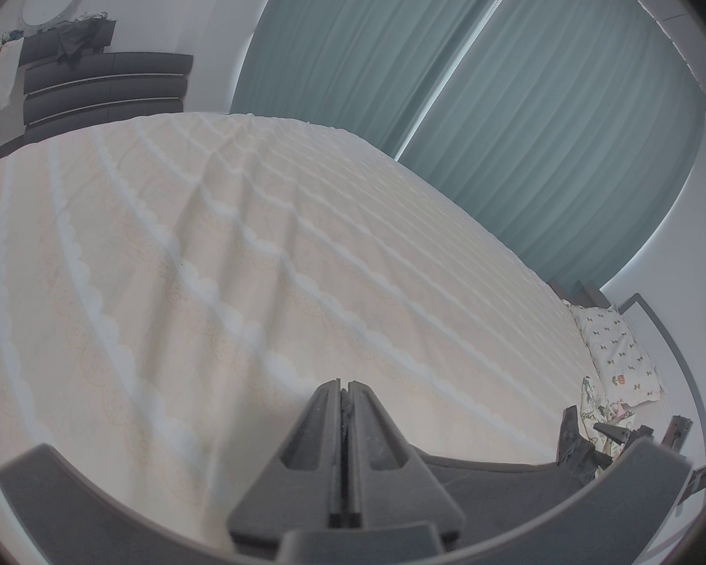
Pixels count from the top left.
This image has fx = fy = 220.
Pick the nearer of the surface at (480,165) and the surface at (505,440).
the surface at (505,440)
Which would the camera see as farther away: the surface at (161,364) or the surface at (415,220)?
the surface at (415,220)
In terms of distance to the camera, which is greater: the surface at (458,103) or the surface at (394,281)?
the surface at (458,103)
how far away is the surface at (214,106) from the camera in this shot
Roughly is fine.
1380mm
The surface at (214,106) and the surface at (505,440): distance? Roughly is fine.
2564mm
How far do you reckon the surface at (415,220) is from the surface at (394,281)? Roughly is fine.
258mm
